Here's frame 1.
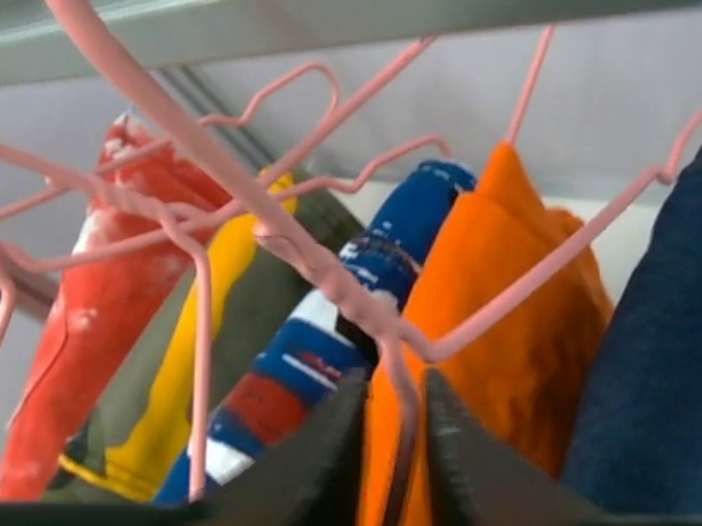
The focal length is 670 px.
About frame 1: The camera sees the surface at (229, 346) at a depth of 36.8 cm.
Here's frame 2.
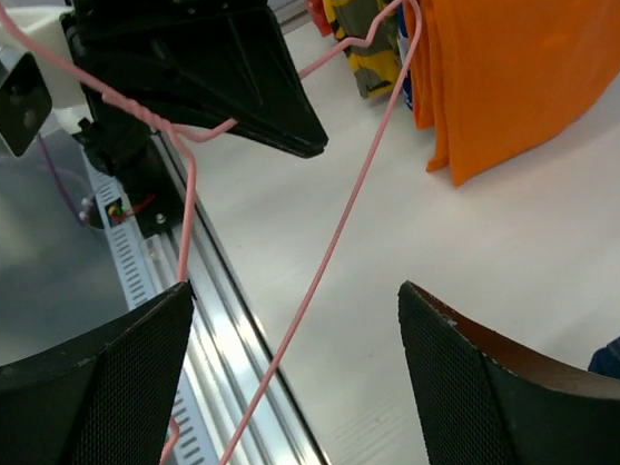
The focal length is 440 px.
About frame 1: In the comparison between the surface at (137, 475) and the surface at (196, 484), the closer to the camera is the surface at (196, 484).
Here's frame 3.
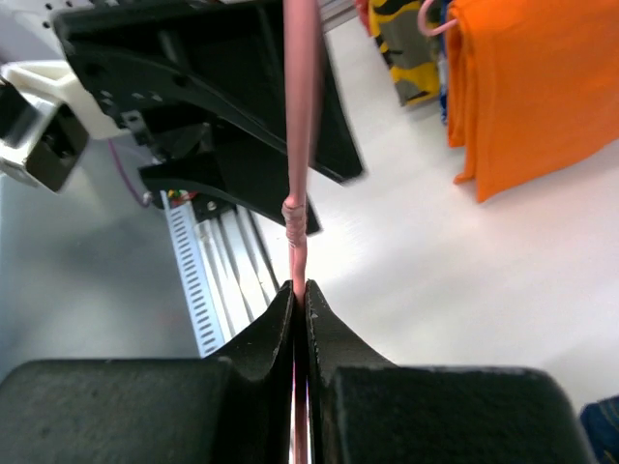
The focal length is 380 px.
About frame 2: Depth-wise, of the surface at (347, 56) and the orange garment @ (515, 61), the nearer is the orange garment @ (515, 61).
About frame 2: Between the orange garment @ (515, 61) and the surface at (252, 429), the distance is 43.3 cm.
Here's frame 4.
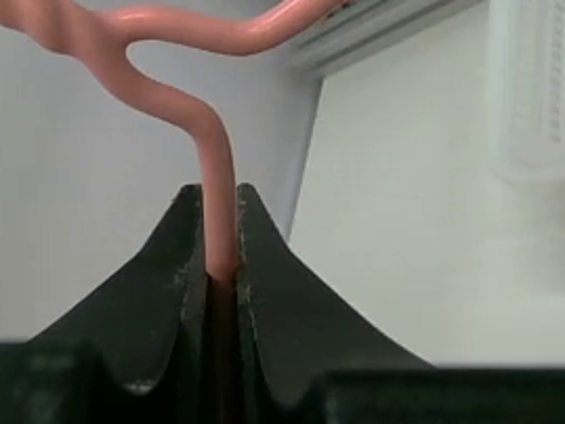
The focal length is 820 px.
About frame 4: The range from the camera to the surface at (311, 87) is 91.6 cm.
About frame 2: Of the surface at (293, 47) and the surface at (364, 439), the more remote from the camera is the surface at (293, 47).
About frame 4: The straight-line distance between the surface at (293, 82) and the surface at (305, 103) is 2.7 cm.
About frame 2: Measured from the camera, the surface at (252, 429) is 43.8 cm away.
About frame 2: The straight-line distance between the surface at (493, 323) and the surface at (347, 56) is 35.9 cm.
